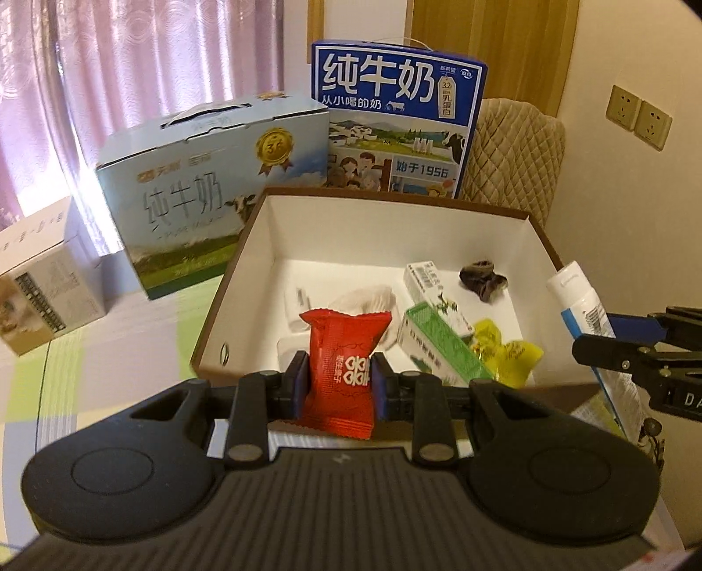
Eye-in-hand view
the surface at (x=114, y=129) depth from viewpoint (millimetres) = 918
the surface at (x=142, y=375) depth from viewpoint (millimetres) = 312
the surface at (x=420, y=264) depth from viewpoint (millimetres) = 420
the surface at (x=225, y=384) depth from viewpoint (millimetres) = 208
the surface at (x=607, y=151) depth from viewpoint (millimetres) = 551
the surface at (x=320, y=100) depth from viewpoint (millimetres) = 391
